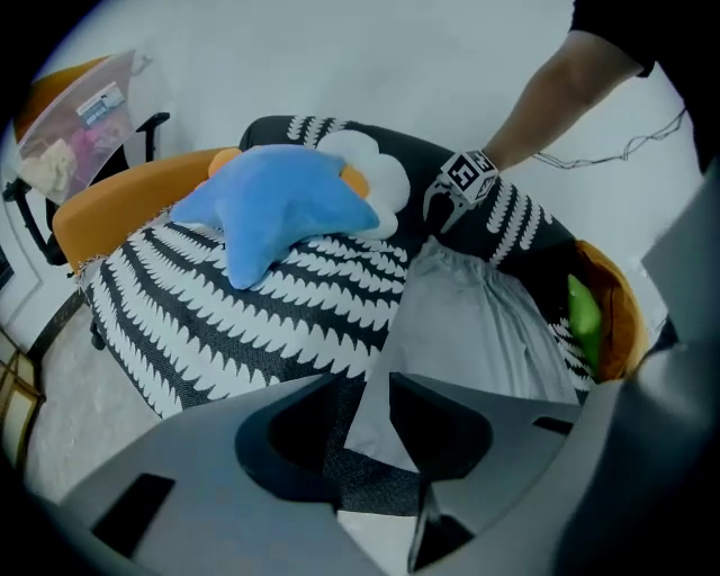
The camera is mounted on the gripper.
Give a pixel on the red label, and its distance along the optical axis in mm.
No red label in view.
Find the depth of the surface at [326, 228].
264 millimetres.
